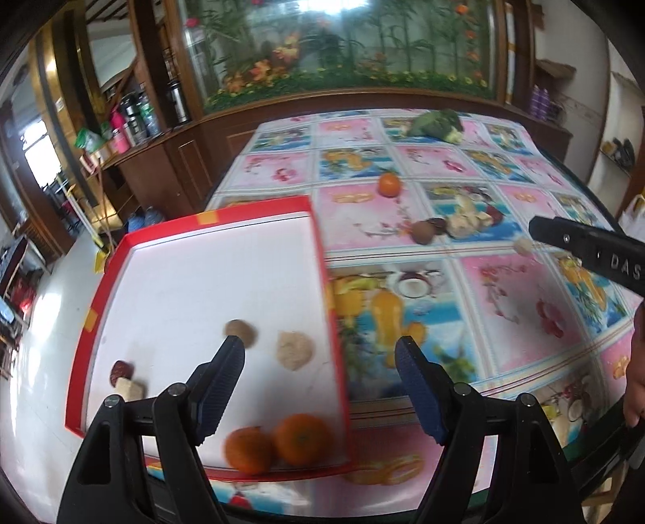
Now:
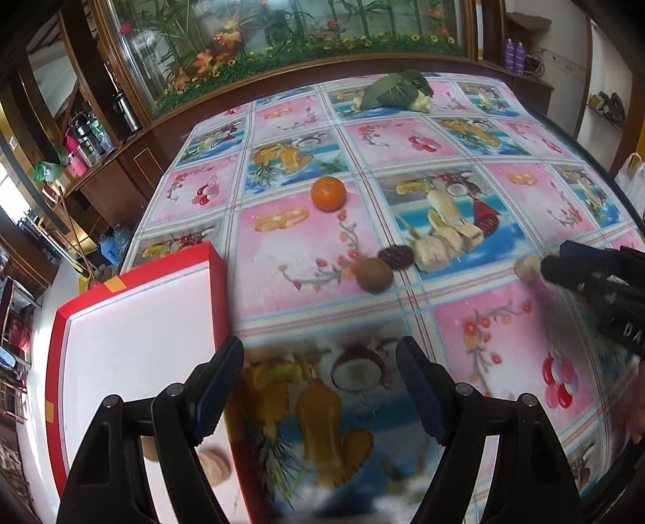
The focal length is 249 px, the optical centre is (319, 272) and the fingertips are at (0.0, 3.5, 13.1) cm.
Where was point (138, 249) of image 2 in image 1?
[221, 202]
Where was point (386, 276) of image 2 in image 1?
[431, 235]
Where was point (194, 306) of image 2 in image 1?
[288, 240]
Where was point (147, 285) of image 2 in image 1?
[239, 224]
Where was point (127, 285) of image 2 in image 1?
[220, 220]
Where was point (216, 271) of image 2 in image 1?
[312, 219]
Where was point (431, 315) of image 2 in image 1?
[458, 261]
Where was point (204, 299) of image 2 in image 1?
[301, 236]
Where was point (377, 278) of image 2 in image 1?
[426, 233]
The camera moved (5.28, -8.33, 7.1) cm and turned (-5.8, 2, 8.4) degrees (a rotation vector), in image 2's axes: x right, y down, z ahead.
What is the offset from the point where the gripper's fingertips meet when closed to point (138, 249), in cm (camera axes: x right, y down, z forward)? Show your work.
Match in image 1: (221, 202)
Lens distortion: large, but it has little effect on this depth
With the camera's turn undone = (221, 202) rotated by (5.8, -2, -8.4) degrees = (196, 189)
Disparity in y = 189 − 249 = -60 px
Pixels from centre = 189 − 272 = -83 px
Depth = (focal length × move down − pixels from centre × move ahead) ÷ disparity = (249 × (-8.33) − (-83) × 7.1) ÷ (-60) = (-2074.17 − (-589.3)) ÷ (-60) = -1484.87 ÷ (-60) = 24.7 cm
Right of the camera ≈ -22.5 cm
Down from the camera ≈ -2.9 cm
From the fingertips = (right, down, depth) − fingertips = (-22.5, -2.9, 24.7) − (0.0, 3.5, 13.1) = (-22.5, -6.4, 11.6) cm
Between the fingers? no
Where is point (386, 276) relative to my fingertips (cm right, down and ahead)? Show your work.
Match in image 1: (431, 235)
Lens distortion: too large to triangulate
Depth ≈ 16.3 cm
Right of the camera = (x − centre x) × depth ÷ focal length = (386 − 319) × 16.3 ÷ 249 = 4.4 cm
Down from the camera = (y − centre y) × depth ÷ focal length = (276 − 272) × 16.3 ÷ 249 = 0.3 cm
From the fingertips = (right, down, depth) − fingertips = (4.4, 0.3, 16.3) − (0.0, 3.5, 13.1) = (4.4, -3.2, 3.2) cm
Between the fingers? no
